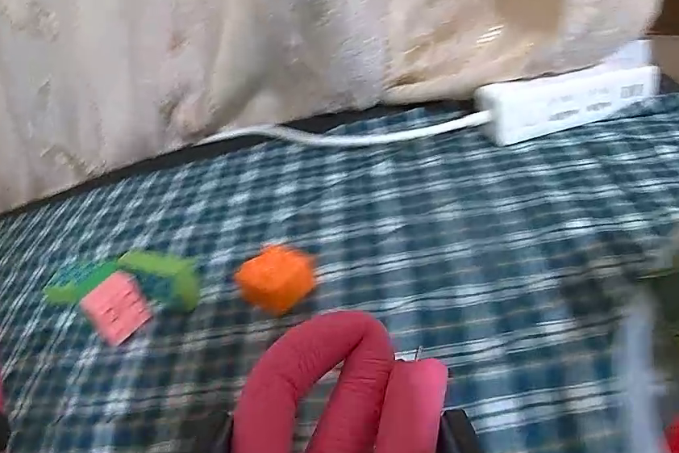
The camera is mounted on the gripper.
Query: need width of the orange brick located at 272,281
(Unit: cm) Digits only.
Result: 4.1
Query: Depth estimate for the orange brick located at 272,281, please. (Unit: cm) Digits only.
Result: 26.6
